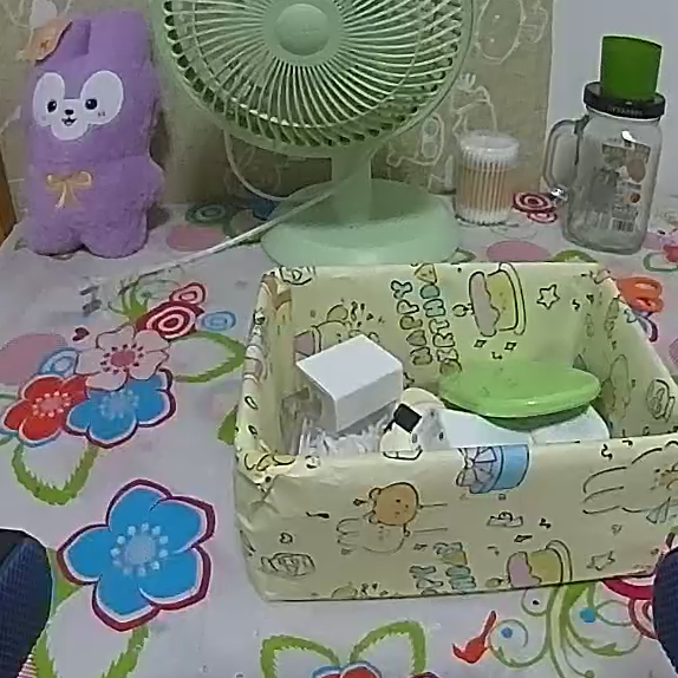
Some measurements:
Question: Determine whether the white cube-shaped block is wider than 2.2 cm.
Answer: Yes.

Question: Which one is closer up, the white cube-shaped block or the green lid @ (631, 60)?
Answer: The white cube-shaped block.

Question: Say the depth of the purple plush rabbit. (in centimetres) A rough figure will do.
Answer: 60 cm.

